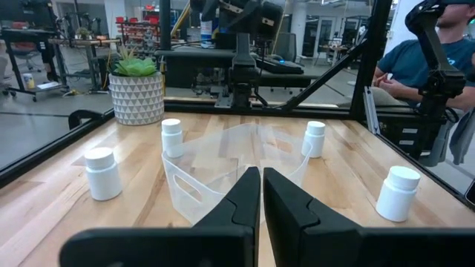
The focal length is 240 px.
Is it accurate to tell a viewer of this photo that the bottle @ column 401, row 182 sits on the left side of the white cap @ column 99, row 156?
No
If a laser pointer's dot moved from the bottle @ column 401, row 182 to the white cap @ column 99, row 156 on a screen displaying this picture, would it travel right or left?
Left
